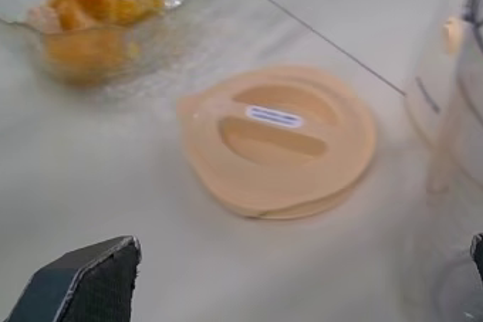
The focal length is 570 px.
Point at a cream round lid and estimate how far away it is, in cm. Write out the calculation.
Pixel: (277, 139)
Edges: (190, 163), (373, 121)
Size in pixels = √((373 − 190)² + (163 − 121)²) = 188 px
Actual size ≈ 12.8 cm
Distance from the camera = focal length × actual size ÷ size in pixels = 570 × 12.8 ÷ 188 = 38.8 cm
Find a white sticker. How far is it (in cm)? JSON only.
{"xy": [259, 112], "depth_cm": 37.8}
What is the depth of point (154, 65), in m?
0.445
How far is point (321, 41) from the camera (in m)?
0.479
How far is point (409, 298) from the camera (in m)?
0.319
